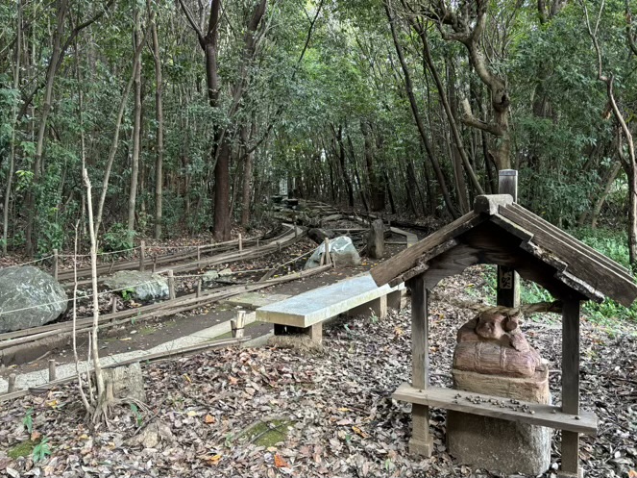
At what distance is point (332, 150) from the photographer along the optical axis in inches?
1196

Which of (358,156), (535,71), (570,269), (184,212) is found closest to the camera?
(570,269)

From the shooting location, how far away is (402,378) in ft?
16.5

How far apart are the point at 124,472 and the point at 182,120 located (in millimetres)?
13956

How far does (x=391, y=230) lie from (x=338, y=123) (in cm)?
890

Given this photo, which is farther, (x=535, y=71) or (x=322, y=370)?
(x=535, y=71)

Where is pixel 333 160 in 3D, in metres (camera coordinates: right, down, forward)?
(0.96, -4.94, 32.54)

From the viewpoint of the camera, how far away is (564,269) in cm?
315

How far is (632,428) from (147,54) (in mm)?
13661

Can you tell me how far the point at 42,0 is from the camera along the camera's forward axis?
37.0 ft

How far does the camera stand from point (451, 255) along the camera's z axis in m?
3.61

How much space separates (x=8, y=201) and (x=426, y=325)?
10398 millimetres

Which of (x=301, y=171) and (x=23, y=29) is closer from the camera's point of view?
(x=23, y=29)

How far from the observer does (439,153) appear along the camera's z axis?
1855 centimetres

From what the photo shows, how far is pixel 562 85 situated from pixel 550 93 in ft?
1.36

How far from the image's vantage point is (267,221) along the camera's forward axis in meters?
21.1

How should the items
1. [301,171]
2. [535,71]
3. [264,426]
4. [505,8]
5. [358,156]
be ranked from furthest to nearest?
1. [301,171]
2. [358,156]
3. [505,8]
4. [535,71]
5. [264,426]

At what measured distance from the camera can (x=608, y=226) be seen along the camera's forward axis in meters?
14.9

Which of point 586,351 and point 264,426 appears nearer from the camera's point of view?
point 264,426

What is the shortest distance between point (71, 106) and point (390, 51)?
1154 cm

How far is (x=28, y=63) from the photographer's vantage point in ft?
41.0

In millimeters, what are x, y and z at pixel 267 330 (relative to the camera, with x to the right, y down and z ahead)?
(-725, 1299, 7368)

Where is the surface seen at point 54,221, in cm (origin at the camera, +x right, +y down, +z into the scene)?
(-589, -39, 1149)
